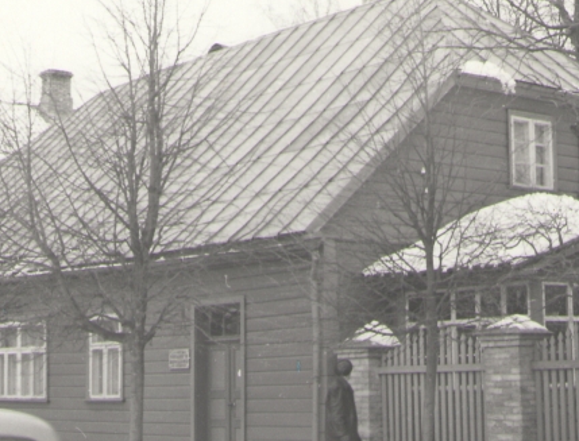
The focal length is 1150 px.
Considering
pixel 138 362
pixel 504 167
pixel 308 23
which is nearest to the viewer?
pixel 138 362

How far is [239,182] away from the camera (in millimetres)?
18566

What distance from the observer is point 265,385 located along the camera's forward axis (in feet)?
56.2

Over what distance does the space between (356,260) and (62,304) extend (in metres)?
4.13

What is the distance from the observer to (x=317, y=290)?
15030 millimetres

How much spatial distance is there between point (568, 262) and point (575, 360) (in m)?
2.18

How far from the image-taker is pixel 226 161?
19.4m

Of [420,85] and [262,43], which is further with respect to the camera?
[262,43]

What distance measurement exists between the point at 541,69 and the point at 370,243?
9.23 metres

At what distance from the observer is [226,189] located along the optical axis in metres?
18.2

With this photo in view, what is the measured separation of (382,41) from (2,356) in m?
10.5

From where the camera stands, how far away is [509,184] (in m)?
18.6

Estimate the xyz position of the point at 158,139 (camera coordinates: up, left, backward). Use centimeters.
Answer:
(105, 169, -1497)

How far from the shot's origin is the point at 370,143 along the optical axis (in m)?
16.3

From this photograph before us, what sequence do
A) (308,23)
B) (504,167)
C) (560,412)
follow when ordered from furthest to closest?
(308,23)
(504,167)
(560,412)

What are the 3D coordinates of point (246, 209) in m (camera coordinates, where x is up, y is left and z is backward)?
(0.16, 0.66, -17.61)

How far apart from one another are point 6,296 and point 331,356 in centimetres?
656

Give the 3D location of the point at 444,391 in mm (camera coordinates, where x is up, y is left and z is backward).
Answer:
(-2120, -1919, -14112)

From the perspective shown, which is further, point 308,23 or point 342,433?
point 308,23

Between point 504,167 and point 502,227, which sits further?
point 504,167

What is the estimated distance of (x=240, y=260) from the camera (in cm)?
1735

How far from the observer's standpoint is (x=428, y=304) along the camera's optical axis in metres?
13.0

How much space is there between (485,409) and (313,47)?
9757 millimetres
